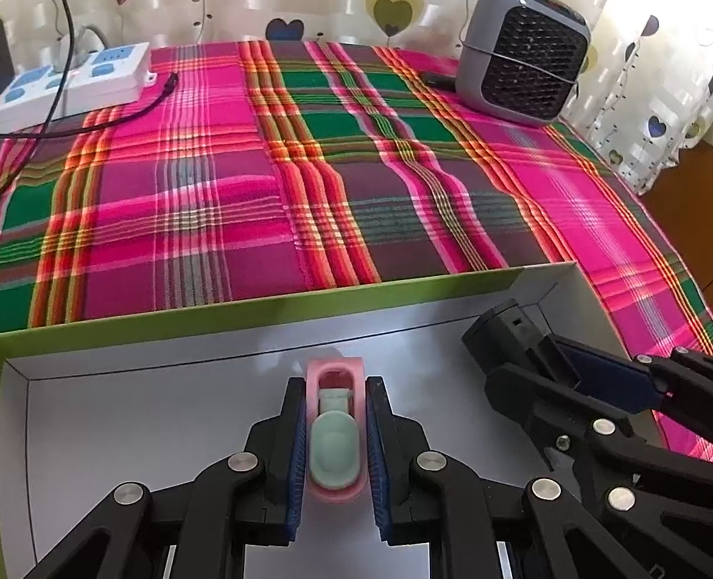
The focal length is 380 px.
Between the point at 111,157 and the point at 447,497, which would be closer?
the point at 447,497

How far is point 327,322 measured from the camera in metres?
0.127

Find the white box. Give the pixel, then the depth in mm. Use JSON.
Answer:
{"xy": [163, 428], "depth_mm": 109}

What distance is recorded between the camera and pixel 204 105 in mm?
223

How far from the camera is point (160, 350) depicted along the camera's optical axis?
111mm

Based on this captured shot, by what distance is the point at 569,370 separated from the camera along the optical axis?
121 mm

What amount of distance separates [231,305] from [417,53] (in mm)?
401

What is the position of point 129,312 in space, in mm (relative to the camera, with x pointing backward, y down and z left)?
(-129, 9, 90)

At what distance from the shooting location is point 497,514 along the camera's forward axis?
2.53 inches

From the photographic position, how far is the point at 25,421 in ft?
0.299

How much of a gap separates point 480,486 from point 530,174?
253mm

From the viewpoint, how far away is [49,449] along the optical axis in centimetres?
9.0

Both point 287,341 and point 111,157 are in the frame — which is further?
point 111,157

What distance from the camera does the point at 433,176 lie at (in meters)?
0.216

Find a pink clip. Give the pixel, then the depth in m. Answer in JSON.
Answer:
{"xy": [335, 483], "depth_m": 0.094}

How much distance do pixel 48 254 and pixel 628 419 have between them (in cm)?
23.7

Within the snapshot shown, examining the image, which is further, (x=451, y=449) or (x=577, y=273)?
(x=577, y=273)

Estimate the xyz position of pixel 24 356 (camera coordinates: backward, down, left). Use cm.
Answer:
(-8.9, 2.3, 11.2)

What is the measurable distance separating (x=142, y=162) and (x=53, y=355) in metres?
0.127
